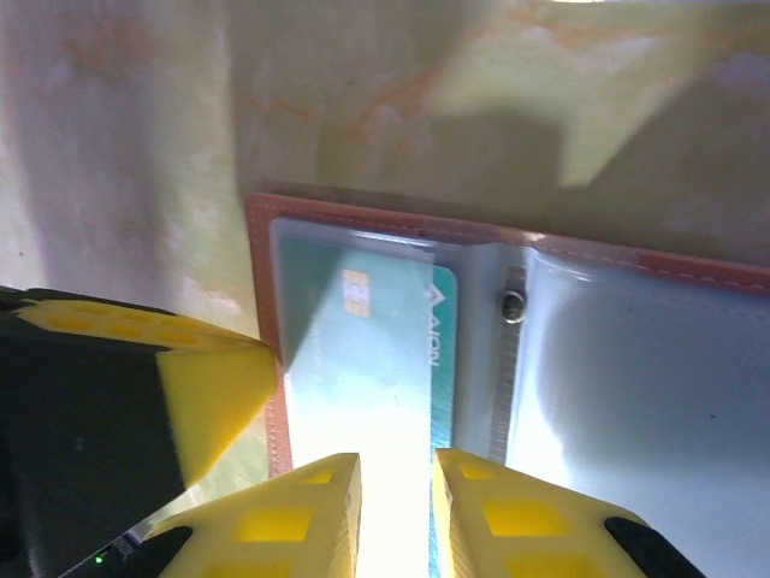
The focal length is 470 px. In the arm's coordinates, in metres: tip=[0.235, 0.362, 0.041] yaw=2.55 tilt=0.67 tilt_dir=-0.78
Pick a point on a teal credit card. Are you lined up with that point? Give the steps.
Teal credit card: at (362, 349)
Spot straight below the gripper: (443, 431)
Error right in the picture ≈ -0.023 m
Error up in the picture ≈ 0.015 m
Picture right, in the arm's axes = (cos(yaw), sin(yaw)) = (cos(2.55), sin(2.55)) = (-0.830, 0.558)
Picture up, in the arm's axes = (-sin(yaw), cos(yaw)) = (-0.558, -0.830)
Move = error right × picture right + error up × picture up = -0.023 × (-0.830, 0.558) + 0.015 × (-0.558, -0.830) = (0.011, -0.025) m
Goal = tip + move = (0.235, 0.362) + (0.011, -0.025) = (0.246, 0.337) m
Distance to move = √(0.011² + (-0.025)²) = 0.027 m
Lined up (within 0.02 m)? 0.027 ≥ 0.02, so no
